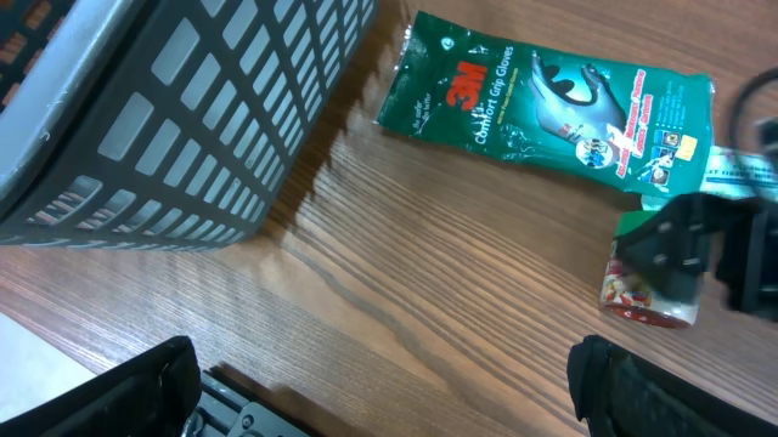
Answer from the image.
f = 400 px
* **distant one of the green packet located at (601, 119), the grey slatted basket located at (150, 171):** green packet
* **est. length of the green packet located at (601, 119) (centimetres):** 30
